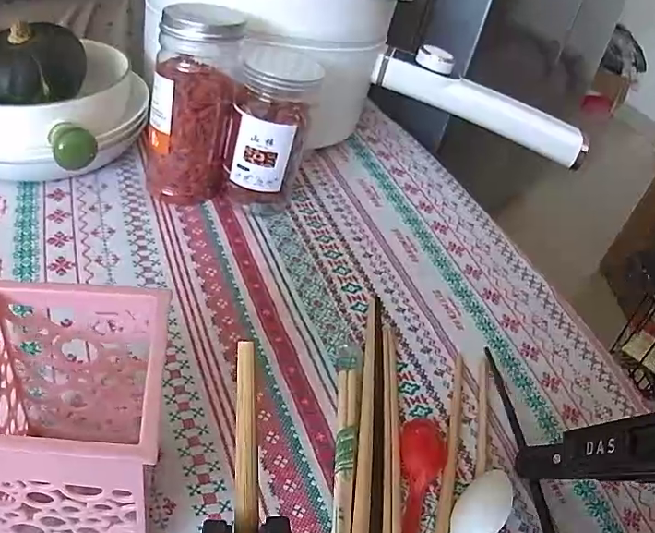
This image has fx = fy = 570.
How far does the pink basket seen at (51, 416) sit from the wooden chopstick seen at (245, 471) (m)?
Answer: 0.163
i need the depth for the wooden chopstick seen at (245, 471)
Use m.
Answer: 0.128
If I'm looking through this camera, how far away is the pink basket seen at (51, 416) (m)?
Answer: 0.243
how far is the surface at (103, 238) from the surface at (426, 260) in real life
Use m.
Answer: 0.249
